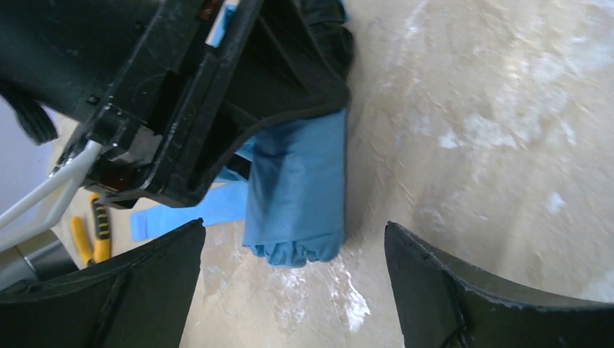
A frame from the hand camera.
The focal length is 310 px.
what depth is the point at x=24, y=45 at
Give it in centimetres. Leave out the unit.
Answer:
9.5
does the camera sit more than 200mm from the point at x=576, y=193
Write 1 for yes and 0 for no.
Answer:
0
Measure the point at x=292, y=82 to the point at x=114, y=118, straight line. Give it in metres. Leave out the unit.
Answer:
0.076
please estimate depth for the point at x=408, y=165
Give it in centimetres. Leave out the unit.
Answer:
17.4
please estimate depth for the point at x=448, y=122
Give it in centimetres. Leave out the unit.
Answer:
16.3
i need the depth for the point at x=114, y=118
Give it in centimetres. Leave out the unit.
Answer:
9.6
